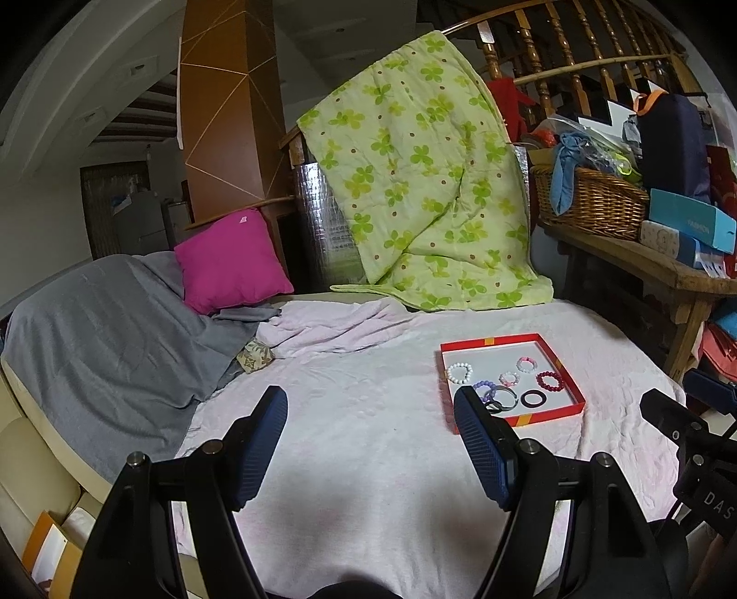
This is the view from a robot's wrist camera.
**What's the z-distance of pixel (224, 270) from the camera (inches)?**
33.9 inches

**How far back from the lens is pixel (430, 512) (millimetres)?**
325 millimetres

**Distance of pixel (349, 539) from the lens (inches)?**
11.9 inches

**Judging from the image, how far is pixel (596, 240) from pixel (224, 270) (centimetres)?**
122.7 centimetres

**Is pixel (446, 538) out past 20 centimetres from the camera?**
yes

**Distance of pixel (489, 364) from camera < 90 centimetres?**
yes

